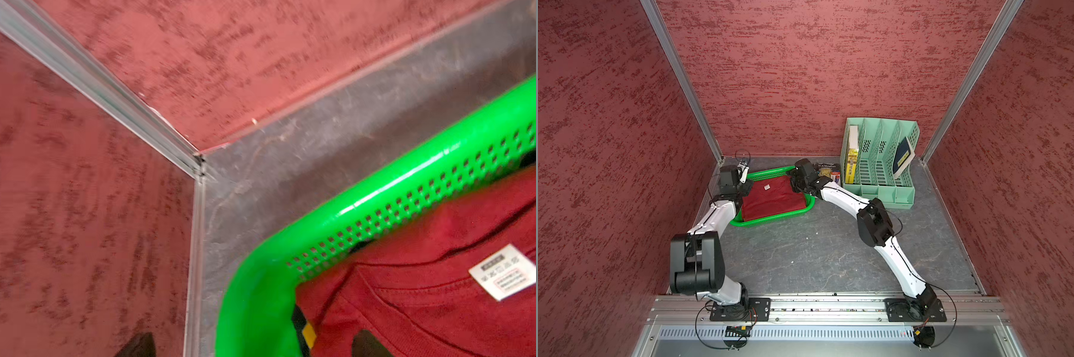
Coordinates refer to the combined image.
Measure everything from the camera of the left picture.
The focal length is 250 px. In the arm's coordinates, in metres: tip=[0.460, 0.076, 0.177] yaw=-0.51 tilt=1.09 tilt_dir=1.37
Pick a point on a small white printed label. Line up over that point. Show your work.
Small white printed label: at (506, 271)
Spot straight below the gripper: (326, 350)
Error right in the image ≈ 0.107 m
Error up in the image ≈ 0.036 m
Image right, in the arm's axes = (cos(yaw), sin(yaw)) = (cos(-0.51), sin(-0.51)) = (0.873, -0.488)
Image up, in the arm's axes = (-sin(yaw), cos(yaw)) = (0.488, 0.873)
Move = error right · image right + error up · image up = 0.107 · (0.873, -0.488) + 0.036 · (0.488, 0.873) = (0.111, -0.021) m
New position = tip + move = (0.460, 0.076) + (0.111, -0.021) = (0.571, 0.055) m
Length of the move = √(0.111² + (-0.021)²) = 0.113 m
Lined up to begin with (within 0.02 m)? 0.113 ≥ 0.02, so no
